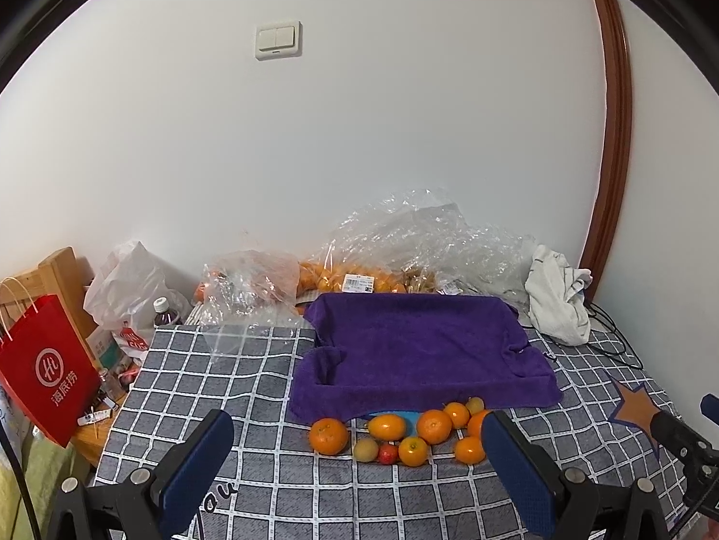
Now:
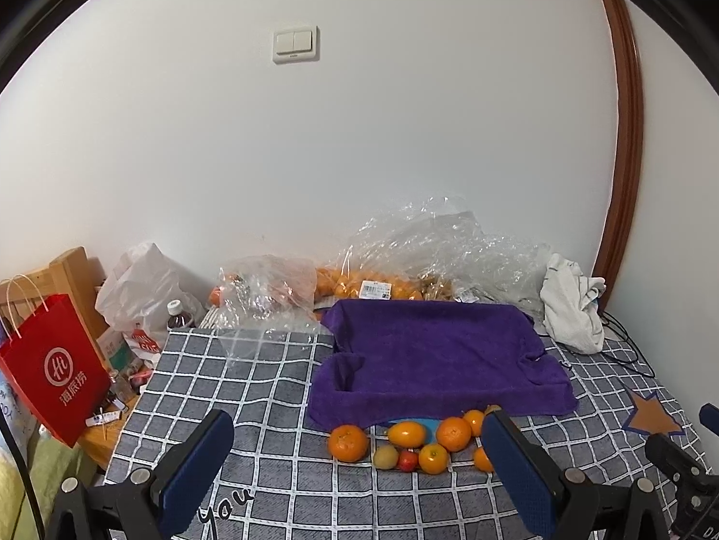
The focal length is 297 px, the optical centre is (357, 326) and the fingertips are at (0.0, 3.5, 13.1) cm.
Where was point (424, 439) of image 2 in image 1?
[404, 432]
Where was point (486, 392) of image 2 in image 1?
[468, 385]
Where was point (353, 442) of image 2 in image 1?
[333, 435]
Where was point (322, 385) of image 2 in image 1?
[304, 379]
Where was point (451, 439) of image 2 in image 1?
[431, 431]
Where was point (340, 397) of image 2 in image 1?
[322, 390]
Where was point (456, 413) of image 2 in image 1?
[437, 405]
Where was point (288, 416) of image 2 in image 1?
[271, 410]
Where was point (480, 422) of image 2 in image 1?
[463, 416]
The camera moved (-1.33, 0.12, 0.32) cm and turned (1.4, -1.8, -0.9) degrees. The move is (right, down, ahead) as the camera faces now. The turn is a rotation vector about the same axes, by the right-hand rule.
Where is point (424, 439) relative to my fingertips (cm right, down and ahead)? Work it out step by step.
In image 1: (404, 432)
Lens distortion: too large to triangulate
Estimated depth ≈ 30.5 cm
Right of the camera ≈ 7.4 cm
Down from the camera ≈ 12.4 cm
From the fingertips = (right, down, depth) - fingertips = (7.4, 12.4, 30.5) - (0.0, 3.5, 13.1) = (7.4, 8.9, 17.4) cm
Would the fingertips close on that exact spot? no
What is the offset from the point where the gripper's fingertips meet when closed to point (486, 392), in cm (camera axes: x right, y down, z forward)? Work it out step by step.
In image 1: (468, 385)
Lens distortion: small
Corrected for the turn = (468, 385) rotated by (-1.4, 1.8, 0.9) degrees = (478, 395)
Parallax in x = 478 - 486 = -8 px, too small to triangulate
Estimated depth ≈ 33.2 cm
Right of the camera ≈ 15.8 cm
Down from the camera ≈ 8.1 cm
From the fingertips = (right, down, depth) - fingertips = (15.8, 8.1, 33.2) - (0.0, 3.5, 13.1) = (15.8, 4.6, 20.1) cm
Would the fingertips close on that exact spot? no
